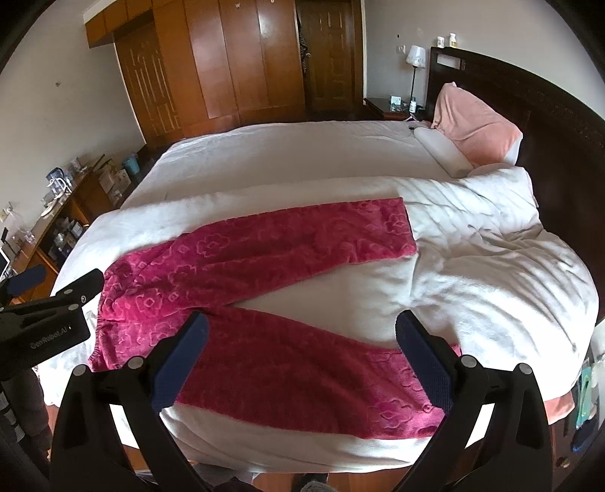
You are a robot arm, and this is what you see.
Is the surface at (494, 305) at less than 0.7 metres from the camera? Yes
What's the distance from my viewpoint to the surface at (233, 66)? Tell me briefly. Roughly 2.15 metres from the viewpoint.
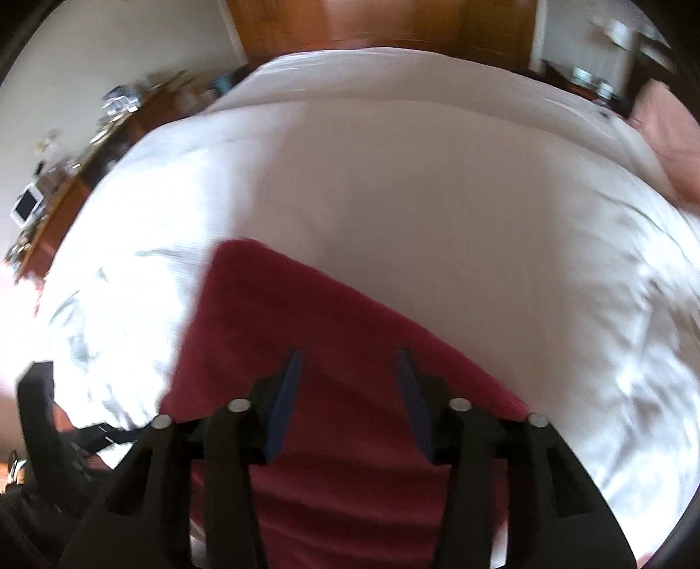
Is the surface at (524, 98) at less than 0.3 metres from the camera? No
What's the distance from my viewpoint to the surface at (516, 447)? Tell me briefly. Roughly 0.06 metres from the viewpoint.
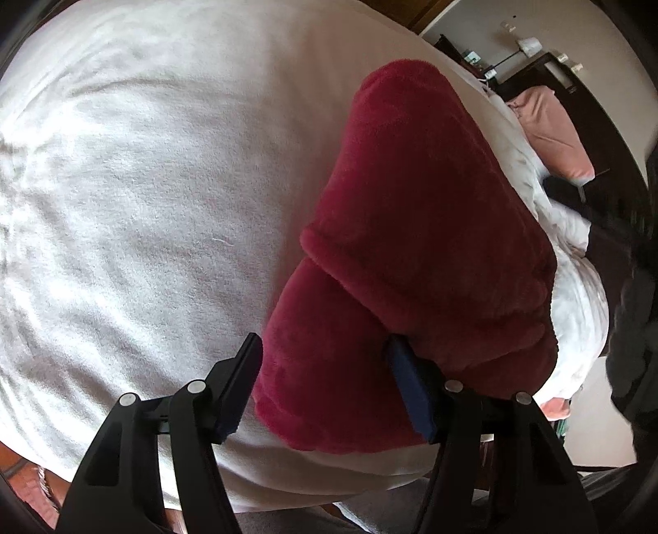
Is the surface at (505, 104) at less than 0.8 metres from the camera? No
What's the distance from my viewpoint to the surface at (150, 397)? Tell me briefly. Roughly 0.14 metres from the viewpoint.
